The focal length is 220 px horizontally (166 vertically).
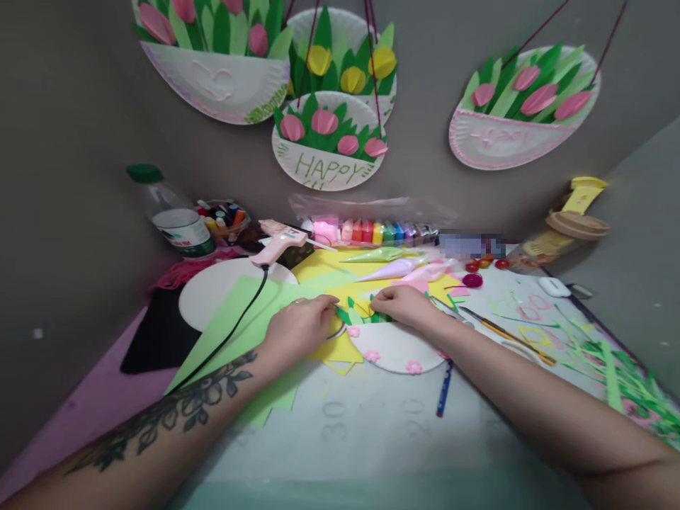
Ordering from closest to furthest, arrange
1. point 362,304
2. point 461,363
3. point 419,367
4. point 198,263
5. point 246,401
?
1. point 246,401
2. point 461,363
3. point 419,367
4. point 362,304
5. point 198,263

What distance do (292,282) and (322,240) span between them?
5.34 inches

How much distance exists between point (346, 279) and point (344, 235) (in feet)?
0.449

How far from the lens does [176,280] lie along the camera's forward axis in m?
0.368

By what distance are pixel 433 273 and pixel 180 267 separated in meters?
0.463

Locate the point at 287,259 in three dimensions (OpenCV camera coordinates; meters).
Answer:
(-0.097, 0.010, 0.417)

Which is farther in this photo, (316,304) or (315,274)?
(315,274)

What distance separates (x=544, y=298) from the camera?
43.0cm

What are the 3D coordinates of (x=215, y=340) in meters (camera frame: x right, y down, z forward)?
(-0.170, 0.155, 0.313)

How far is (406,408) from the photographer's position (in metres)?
0.273

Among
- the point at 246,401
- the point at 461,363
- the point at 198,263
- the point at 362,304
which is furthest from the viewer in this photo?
the point at 198,263

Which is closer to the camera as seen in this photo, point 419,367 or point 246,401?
point 246,401

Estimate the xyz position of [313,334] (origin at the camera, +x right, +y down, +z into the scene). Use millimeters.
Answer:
(-33, 133, 280)

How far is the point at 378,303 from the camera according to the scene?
34.1 cm

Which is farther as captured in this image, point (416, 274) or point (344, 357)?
point (416, 274)

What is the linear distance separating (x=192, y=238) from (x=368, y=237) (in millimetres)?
324

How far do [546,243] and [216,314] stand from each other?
612 mm

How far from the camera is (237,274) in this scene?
1.310 feet

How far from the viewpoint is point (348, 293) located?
15.36 inches

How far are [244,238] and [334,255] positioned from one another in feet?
0.596

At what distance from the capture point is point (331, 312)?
0.348 m

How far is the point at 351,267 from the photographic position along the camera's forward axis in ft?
1.475

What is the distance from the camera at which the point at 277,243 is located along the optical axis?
0.376 metres
